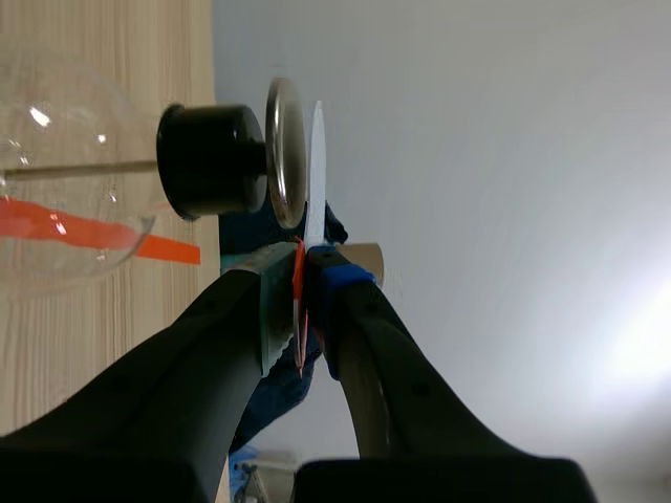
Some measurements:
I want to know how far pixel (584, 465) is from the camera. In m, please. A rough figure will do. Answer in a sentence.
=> The picture puts pixel (584, 465) at a depth of 2.09 m.
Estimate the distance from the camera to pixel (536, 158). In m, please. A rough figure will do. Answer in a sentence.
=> The range from the camera to pixel (536, 158) is 1.03 m.
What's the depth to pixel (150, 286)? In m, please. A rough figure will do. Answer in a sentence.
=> Pixel (150, 286) lies at roughly 0.34 m from the camera.
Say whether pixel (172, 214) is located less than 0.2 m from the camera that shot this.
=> No
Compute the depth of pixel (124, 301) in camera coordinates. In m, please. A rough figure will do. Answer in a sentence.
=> The depth of pixel (124, 301) is 0.30 m.
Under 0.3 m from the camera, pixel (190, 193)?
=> Yes
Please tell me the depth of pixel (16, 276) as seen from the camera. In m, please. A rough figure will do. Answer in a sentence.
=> The camera sees pixel (16, 276) at a depth of 0.21 m.
